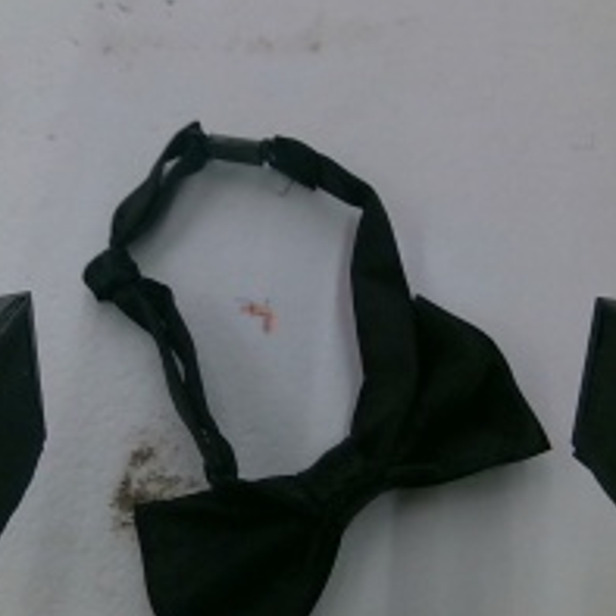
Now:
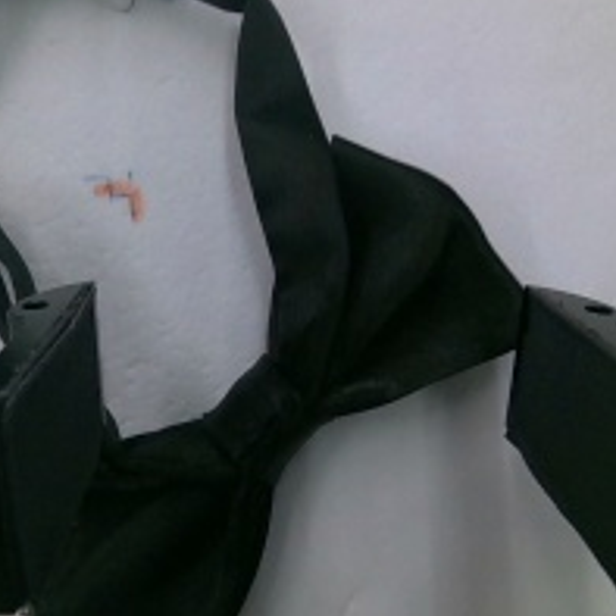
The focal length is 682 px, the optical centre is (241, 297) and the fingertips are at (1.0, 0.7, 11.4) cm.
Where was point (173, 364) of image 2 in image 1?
[278, 436]
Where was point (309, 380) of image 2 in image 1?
[380, 455]
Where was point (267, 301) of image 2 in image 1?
[354, 400]
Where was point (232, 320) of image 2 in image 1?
[326, 411]
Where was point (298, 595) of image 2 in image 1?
out of view
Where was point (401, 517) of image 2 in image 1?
[434, 579]
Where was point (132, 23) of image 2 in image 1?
[284, 203]
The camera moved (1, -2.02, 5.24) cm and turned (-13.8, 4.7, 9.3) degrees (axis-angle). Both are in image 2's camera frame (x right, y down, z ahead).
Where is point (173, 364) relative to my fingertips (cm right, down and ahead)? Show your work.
In image 1: (278, 436)
Lens distortion: small
With the camera's turn undone = (278, 436) rotated by (13.8, -4.7, -9.3) degrees = (230, 267)
Disparity in y = 267 - 364 = -97 px
Pixels from centre = 267 - 297 = -30 px
Depth = (focal length · move down - pixels from centre · move ahead) / disparity = (682 · (-2.02) - (-30) · 5.24) / (-97) = (-1377.64 - (-157.2)) / (-97) = -1220.44 / (-97) = 12.6 cm
Right of the camera = (x - centre x) · depth / focal length = (173 - 241) · 12.6 / 682 = -1.3 cm
Down from the camera = (y - centre y) · depth / focal length = (364 - 297) · 12.6 / 682 = 1.2 cm
Offset = (right, down, depth) - fingertips = (-1.3, 1.2, 12.6) - (1.0, 0.7, 11.4) = (-2.3, 0.5, 1.2) cm
Is that point where the fingertips would close? maybe
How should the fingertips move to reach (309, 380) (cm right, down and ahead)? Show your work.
In image 1: (380, 455)
Lens distortion: small
With the camera's turn undone = (380, 455) rotated by (13.8, -4.7, -9.3) degrees = (330, 269)
Disparity in y = 269 - 380 = -111 px
Pixels from centre = 269 - 297 = -28 px
Depth = (focal length · move down - pixels from centre · move ahead) / disparity = (682 · (-2.02) - (-28) · 5.24) / (-111) = (-1377.64 - (-146.72)) / (-111) = -1230.92 / (-111) = 11.1 cm
Right of the camera = (x - centre x) · depth / focal length = (309 - 241) · 11.1 / 682 = 1.1 cm
Down from the camera = (y - centre y) · depth / focal length = (380 - 297) · 11.1 / 682 = 1.4 cm
Offset = (right, down, depth) - fingertips = (1.1, 1.4, 11.1) - (1.0, 0.7, 11.4) = (0.1, 0.7, -0.3) cm
Is that point where the fingertips would close? yes
